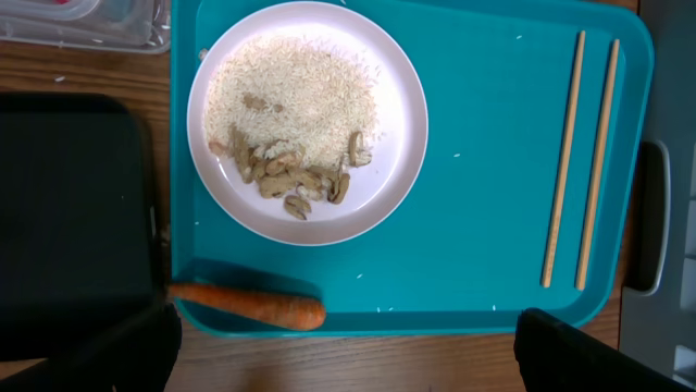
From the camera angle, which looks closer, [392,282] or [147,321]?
[147,321]

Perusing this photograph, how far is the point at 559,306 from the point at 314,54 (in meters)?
0.339

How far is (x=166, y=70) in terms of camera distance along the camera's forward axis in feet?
0.888

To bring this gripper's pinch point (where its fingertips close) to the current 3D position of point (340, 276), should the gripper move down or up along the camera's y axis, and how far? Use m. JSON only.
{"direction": "down", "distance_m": 0.037}

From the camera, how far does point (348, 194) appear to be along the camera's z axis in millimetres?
300

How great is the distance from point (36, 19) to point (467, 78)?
0.329 meters

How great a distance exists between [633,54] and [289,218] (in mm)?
342

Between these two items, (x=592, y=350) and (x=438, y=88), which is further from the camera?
(x=438, y=88)

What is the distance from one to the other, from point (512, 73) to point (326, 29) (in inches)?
6.58

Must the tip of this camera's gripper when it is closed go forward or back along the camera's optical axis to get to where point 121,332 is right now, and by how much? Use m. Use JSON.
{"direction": "back", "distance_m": 0.022}

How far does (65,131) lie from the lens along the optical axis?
263 mm

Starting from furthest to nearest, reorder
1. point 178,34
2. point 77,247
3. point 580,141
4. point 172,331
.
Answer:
point 580,141 > point 77,247 > point 178,34 > point 172,331

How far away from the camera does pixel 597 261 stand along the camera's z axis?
351mm

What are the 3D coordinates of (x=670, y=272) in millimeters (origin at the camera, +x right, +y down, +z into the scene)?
(298, 70, 324)

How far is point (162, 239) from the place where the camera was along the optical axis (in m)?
0.287

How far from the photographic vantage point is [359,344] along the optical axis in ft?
1.098

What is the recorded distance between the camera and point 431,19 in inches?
11.49

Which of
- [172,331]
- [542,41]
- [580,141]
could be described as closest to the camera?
[172,331]

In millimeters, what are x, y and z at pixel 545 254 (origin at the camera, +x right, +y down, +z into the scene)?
(193, 56, 346)

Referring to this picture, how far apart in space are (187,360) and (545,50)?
420 millimetres

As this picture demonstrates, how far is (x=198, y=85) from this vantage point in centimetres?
25.7

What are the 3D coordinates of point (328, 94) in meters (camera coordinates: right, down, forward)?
(-0.016, -0.082, 0.281)

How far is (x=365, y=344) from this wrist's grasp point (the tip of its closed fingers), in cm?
26.4

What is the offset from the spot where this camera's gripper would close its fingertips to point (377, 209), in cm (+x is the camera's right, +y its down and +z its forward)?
(2.5, -2.3, 20.3)

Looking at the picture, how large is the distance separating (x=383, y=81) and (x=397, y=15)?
0.055 metres

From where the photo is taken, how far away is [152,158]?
11.01 inches

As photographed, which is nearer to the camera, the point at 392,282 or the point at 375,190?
the point at 375,190
